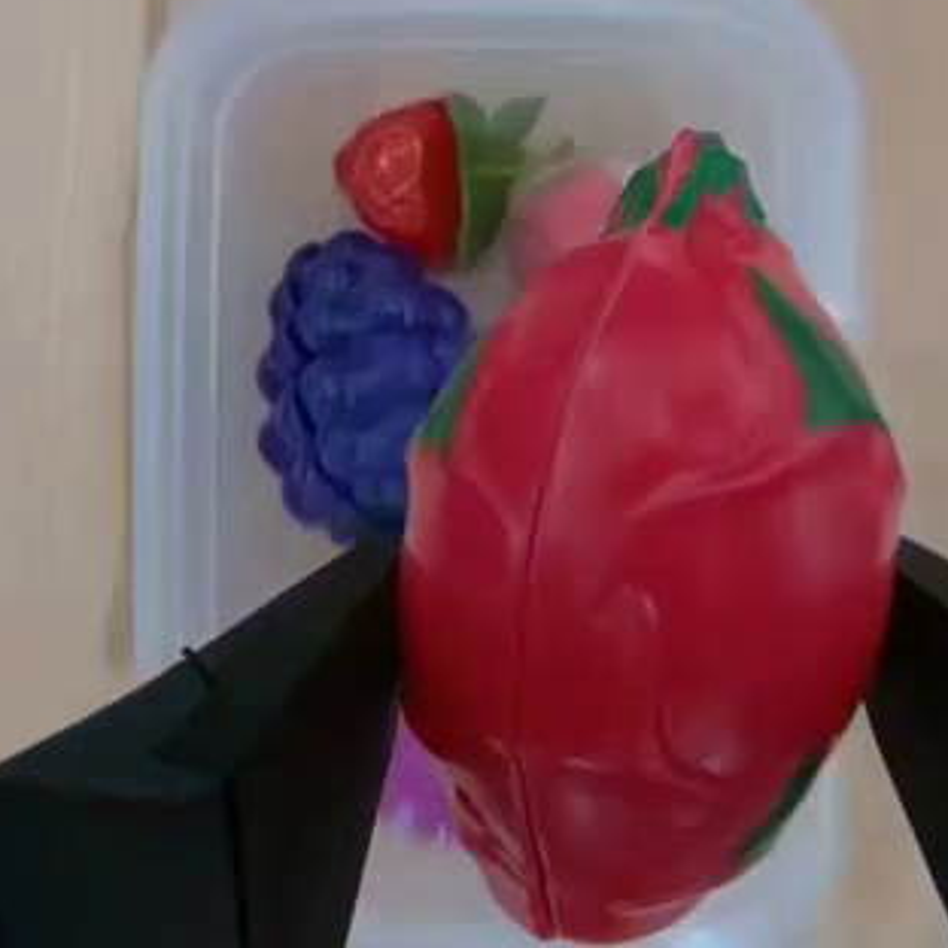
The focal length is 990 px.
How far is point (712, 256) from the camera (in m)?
0.086
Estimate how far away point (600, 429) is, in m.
0.080
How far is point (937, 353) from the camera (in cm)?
21.9
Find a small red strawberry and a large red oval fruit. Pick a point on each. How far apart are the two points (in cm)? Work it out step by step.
Small red strawberry: at (436, 159), depth ≈ 18.8 cm
Large red oval fruit: at (657, 478), depth ≈ 8.0 cm
Offset across the image ≈ 6.0 cm
Depth offset = 18.8 - 8.0 = 10.8 cm
Straight-line distance = √(offset across the image² + depth offset²) = √(6.0² + 10.8²) = 12.4 cm
